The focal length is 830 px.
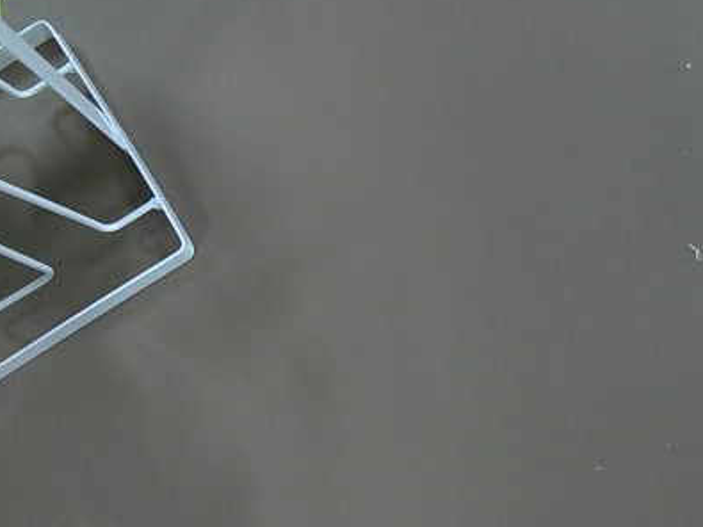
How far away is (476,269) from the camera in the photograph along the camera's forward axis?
14.72 inches

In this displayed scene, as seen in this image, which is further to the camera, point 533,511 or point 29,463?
point 29,463

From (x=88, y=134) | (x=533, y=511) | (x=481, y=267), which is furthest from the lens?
(x=88, y=134)

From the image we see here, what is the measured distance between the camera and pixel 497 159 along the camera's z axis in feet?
1.255

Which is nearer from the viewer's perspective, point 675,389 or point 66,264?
point 675,389

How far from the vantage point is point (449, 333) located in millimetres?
370

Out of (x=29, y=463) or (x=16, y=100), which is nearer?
(x=29, y=463)

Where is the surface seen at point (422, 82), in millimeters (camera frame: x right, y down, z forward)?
(34, -84, 393)

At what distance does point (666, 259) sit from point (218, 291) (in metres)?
0.204

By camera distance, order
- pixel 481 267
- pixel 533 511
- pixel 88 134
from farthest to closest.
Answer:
pixel 88 134 → pixel 481 267 → pixel 533 511

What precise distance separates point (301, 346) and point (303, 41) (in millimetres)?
145

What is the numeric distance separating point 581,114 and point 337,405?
17.4 cm

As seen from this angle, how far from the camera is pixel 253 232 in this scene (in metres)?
0.388

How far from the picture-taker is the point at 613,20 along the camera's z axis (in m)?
0.389

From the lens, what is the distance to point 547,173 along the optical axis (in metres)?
0.379

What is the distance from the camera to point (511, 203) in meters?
0.378

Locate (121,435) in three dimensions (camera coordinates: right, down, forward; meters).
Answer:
(-0.104, 0.078, 0.377)

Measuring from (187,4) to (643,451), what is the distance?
29.8cm

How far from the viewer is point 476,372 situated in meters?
0.365

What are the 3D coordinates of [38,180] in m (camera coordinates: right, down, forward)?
(-0.147, -0.039, 0.402)

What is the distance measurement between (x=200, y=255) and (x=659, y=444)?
0.732 feet

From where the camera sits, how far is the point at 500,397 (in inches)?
14.24

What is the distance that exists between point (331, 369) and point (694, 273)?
16.8cm
